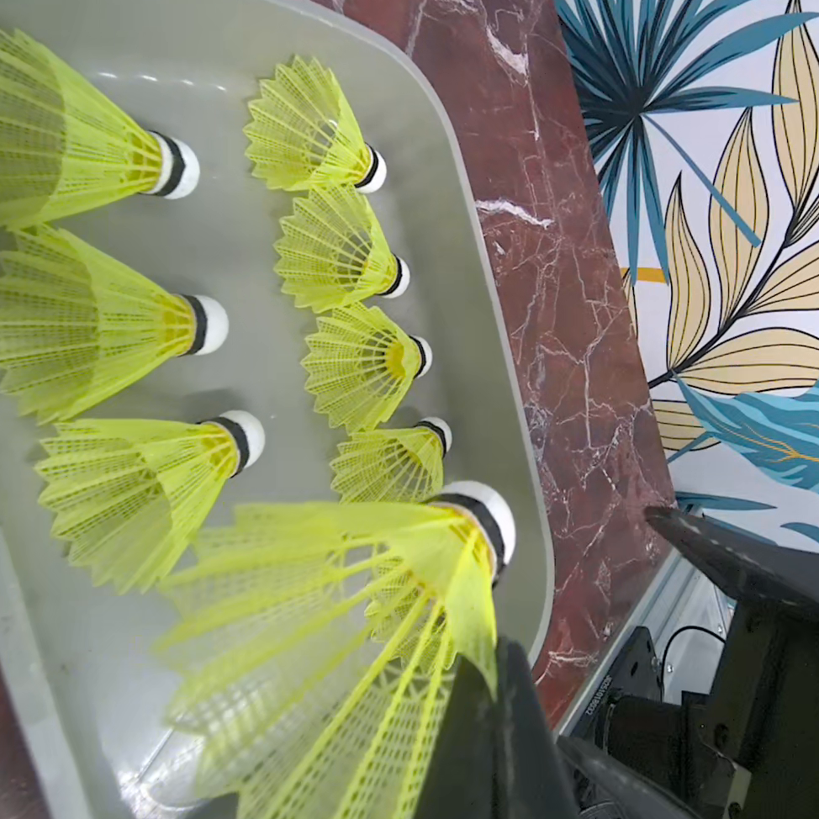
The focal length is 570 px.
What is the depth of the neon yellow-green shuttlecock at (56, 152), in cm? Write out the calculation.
True size ≈ 5.6 cm
Edges: (5, 226), (98, 92)
Size in the image = sqrt((98 - 5)^2 + (226 - 92)^2) = 163 px
Depth = focal length * true size / size in the image = 570 * 5.6 / 163 = 19.6 cm
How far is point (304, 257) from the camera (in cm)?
31.0
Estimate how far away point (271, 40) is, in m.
0.281
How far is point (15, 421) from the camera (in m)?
0.210
